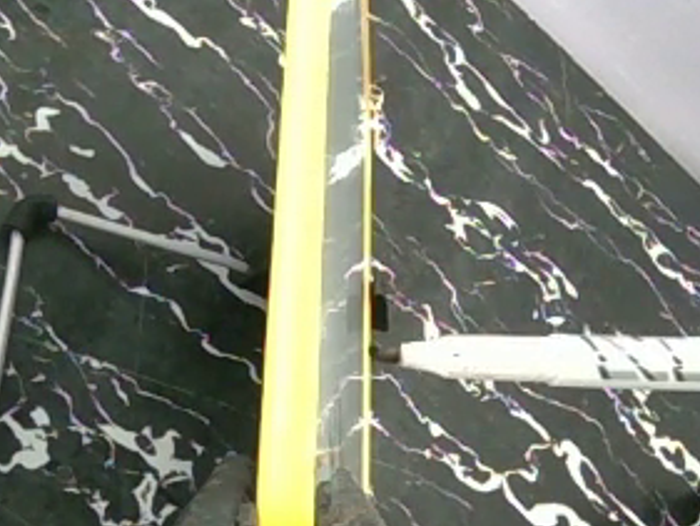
Question: How much more depth does point (190,370) have than point (300,362) (mm)? Roughly is fine. Just the number.
Answer: 299

Question: Let me know the depth of point (155,377). (in mm) Roughly is fine. Just the number.
Answer: 414

Question: Point (188,160) from point (340,210), distance (mm)? Roughly is fine. Just the number.
Answer: 354

Question: Point (58,380) closer than point (519,31)? Yes or no?
Answer: yes

Question: How far away from the viewer does point (340,210) sit (mm)? Roughly is fine. Just the number.
Answer: 146

Question: I want to know how far point (188,160) is from the camera. (in mm) Roughly is fine. Just the number.
Answer: 491

